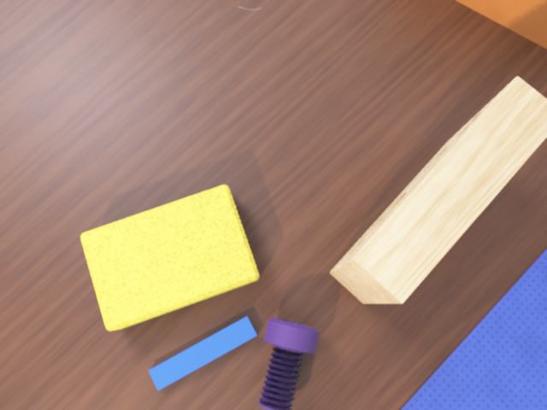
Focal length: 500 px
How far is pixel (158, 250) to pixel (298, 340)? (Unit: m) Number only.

0.096

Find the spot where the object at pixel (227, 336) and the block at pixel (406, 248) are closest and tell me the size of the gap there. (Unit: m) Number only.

0.058

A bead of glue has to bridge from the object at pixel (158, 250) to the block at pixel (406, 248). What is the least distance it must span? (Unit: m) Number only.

0.044

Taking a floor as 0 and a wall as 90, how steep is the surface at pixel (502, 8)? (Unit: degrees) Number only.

90

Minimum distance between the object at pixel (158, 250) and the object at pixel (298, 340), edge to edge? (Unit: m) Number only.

0.024

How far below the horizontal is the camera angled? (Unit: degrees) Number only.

79

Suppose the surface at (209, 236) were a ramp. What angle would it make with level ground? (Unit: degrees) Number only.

0

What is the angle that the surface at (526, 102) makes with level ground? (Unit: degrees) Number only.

0

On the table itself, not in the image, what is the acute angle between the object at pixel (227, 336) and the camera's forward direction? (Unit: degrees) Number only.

62

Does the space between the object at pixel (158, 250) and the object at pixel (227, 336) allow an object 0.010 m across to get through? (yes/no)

Yes.

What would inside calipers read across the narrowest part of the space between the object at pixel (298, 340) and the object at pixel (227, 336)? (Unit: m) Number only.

0.007

